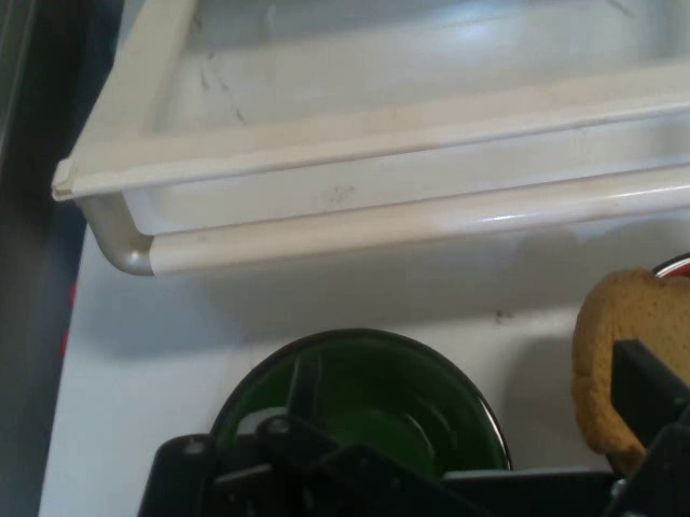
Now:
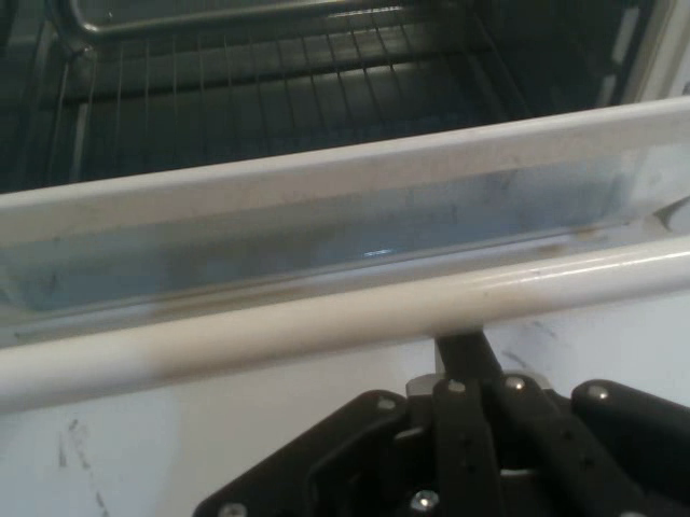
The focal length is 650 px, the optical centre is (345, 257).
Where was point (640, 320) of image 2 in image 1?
out of view
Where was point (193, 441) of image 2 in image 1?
[312, 73]
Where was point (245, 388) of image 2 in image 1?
[355, 30]
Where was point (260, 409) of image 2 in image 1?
[369, 49]
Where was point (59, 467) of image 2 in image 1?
[202, 91]
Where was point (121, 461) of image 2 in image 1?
[252, 88]
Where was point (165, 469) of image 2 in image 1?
[289, 95]
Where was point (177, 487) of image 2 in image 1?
[300, 109]
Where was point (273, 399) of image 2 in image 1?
[381, 39]
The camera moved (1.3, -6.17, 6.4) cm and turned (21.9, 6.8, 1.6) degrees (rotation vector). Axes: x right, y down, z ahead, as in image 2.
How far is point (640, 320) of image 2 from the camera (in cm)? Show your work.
Same point in image 1: out of view, so can't triangulate
Depth by eye ≈ 45.0 cm
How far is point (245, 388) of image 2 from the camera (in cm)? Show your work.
Same point in image 1: (355, 30)
Lens distortion: small
Without the rotation = (355, 30) rotated by (-21.9, -6.8, -1.6) degrees = (276, 288)
Parallax in y = 288 - 388 = -100 px
Pixels from centre = 288 - 257 = 31 px
Depth = (focal length × move down - pixels from centre × move ahead) / parallax = (650 × (-6.17) - 31 × 6.4) / (-100) = (-4010.5 - 198.4) / (-100) = -4208.9 / (-100) = 42.1 cm
